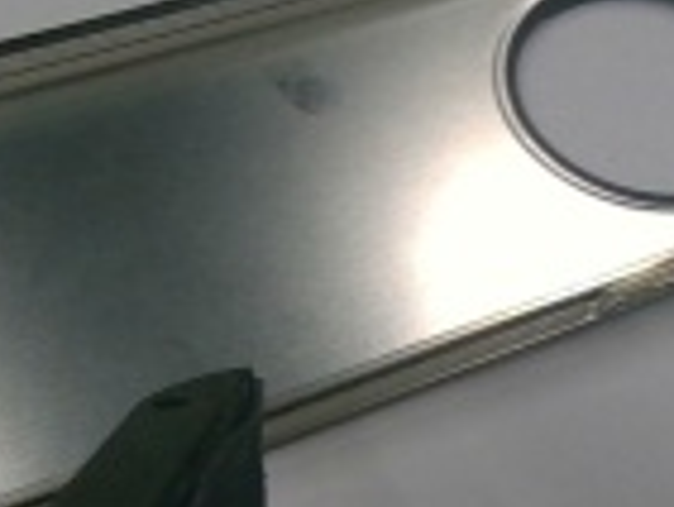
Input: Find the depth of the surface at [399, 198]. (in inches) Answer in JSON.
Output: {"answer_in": 6.9}
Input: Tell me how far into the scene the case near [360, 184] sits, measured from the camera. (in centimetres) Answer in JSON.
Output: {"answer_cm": 17.6}
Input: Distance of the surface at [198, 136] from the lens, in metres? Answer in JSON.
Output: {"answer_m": 0.182}
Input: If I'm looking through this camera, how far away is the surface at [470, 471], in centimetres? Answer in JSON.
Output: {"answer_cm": 14.7}
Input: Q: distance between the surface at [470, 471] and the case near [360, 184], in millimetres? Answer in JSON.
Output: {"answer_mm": 54}
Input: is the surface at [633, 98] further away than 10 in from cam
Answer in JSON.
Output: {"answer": false}
